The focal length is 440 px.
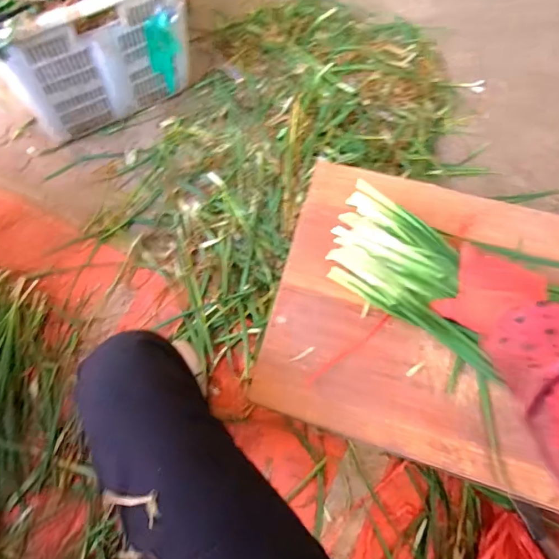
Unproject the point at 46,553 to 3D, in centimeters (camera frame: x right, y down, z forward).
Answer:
(-37.8, 43.6, 70.5)

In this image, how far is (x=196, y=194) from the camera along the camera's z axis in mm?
989

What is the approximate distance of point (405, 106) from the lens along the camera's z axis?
101.1 cm

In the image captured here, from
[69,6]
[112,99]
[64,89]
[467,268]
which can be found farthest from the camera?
[112,99]

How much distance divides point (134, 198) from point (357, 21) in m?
0.76

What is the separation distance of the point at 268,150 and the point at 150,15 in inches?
14.39

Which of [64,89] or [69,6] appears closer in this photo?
[69,6]

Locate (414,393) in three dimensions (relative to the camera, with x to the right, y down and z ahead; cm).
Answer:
(16.3, 13.7, 58.2)

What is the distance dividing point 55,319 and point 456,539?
2.597 ft

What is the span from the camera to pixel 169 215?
0.92m

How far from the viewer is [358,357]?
585mm

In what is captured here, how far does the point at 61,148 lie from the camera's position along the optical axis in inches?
38.26

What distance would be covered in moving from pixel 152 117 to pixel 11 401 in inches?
27.82

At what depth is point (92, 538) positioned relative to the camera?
71.6 centimetres

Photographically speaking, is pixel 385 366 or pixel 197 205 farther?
pixel 197 205

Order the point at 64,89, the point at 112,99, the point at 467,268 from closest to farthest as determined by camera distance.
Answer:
the point at 467,268 < the point at 64,89 < the point at 112,99

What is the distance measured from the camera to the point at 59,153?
973 mm

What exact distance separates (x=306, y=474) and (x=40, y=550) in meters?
0.45

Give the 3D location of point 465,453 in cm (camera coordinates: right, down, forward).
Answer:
(21.1, 19.7, 55.8)

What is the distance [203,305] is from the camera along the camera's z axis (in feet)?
2.85

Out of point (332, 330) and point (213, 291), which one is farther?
point (213, 291)

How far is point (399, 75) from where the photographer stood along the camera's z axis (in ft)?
3.40

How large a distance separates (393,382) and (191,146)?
0.69 meters
